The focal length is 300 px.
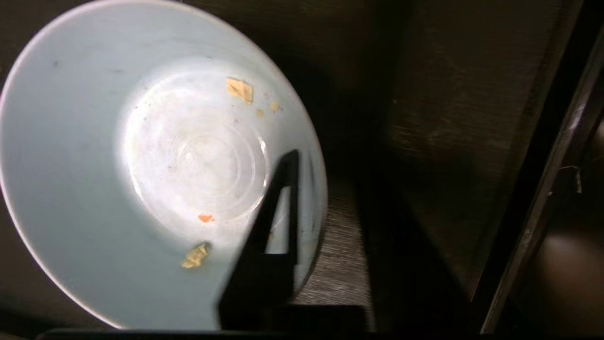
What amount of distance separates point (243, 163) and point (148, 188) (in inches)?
2.12

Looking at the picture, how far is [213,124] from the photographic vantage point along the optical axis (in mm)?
151

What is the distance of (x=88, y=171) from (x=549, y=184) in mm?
208

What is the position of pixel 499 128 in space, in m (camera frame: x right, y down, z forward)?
(0.086, -0.019, 0.129)

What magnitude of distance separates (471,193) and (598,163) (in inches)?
1.99

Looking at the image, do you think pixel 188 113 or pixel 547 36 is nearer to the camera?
pixel 547 36

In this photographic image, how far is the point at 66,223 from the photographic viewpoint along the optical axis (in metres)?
0.133

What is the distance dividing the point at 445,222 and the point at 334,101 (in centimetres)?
7.7

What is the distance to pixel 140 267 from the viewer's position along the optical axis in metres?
0.146

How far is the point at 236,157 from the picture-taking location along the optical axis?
6.07 inches

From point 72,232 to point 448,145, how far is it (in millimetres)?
170

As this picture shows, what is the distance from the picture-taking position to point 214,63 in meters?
0.139

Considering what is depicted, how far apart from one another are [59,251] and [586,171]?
0.225 meters

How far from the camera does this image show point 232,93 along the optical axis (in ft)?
0.476

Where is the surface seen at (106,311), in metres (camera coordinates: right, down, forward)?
(-0.079, 0.057, 0.125)

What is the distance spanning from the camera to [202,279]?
15.5cm

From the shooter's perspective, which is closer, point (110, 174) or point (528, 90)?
point (528, 90)

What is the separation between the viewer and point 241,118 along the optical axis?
0.486 ft

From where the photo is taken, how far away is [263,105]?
144 mm

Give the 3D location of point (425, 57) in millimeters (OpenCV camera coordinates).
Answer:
(54, -49, 129)
